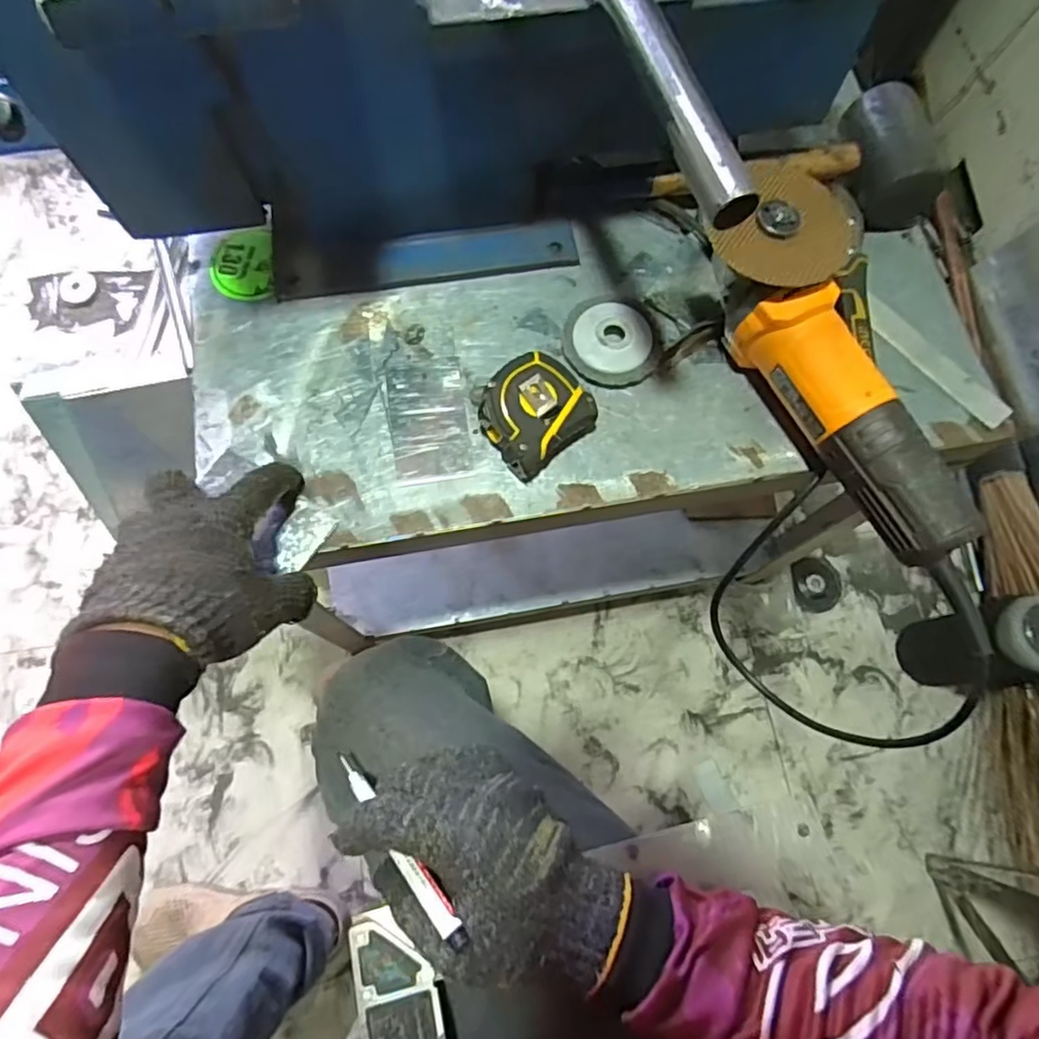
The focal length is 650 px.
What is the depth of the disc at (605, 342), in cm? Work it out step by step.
Endpoints: (561, 342), (661, 342)
Physical size ≈ 7.6 cm
Size in the image = 661 − 561 = 100 px
Depth = focal length × physical size ÷ size in the image = 650 × 7.6 ÷ 100 = 49.4 cm
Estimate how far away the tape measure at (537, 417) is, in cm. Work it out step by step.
Endpoints: (490, 445), (575, 376)
Physical size ≈ 7.7 cm
Size in the image = √((575 − 490)² + (445 − 376)²) = 109 px
Depth = focal length × physical size ÷ size in the image = 650 × 7.7 ÷ 109 = 45.9 cm
